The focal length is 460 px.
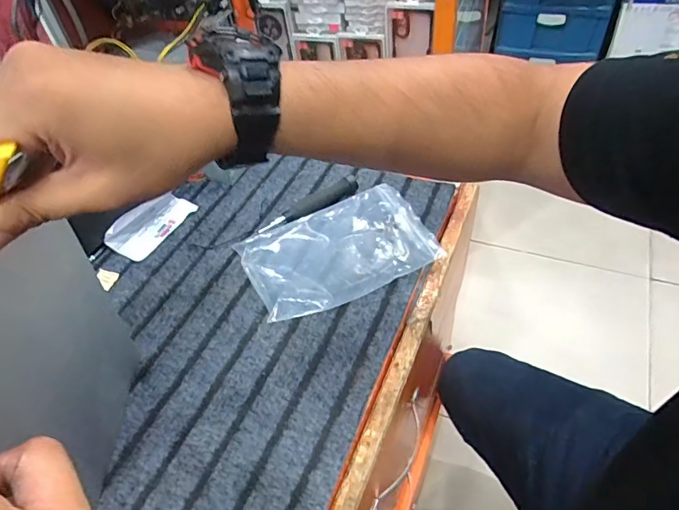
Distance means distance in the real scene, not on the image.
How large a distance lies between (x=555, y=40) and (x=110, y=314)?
82.78 inches

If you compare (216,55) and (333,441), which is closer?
(216,55)

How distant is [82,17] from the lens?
0.525 meters

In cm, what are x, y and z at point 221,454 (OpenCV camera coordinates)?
(-9.3, 15.7, 36.4)

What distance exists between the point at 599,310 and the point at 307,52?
1.075m

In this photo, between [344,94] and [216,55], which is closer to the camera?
[216,55]

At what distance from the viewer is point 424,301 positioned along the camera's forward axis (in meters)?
0.448

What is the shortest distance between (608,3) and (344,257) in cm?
190.0

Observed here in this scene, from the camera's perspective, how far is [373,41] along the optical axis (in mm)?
976

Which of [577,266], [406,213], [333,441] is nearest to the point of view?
[333,441]

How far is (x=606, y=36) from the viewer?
190.0 centimetres

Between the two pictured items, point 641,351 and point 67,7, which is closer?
point 67,7

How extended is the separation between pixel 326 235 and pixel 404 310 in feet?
0.412

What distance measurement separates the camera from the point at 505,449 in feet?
2.129

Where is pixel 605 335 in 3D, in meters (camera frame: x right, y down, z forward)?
(0.755, 0.230, 1.327)

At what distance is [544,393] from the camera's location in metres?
0.601

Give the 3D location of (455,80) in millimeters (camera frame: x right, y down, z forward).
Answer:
(74, -111, 296)

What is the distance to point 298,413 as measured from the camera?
1.250 ft

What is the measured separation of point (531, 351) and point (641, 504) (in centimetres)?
109.9

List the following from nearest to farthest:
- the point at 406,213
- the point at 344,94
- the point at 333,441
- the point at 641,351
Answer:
the point at 344,94 → the point at 333,441 → the point at 406,213 → the point at 641,351

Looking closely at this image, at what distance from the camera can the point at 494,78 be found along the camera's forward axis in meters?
0.301

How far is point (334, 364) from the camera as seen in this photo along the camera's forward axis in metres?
0.409

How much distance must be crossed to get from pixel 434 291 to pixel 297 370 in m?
0.155
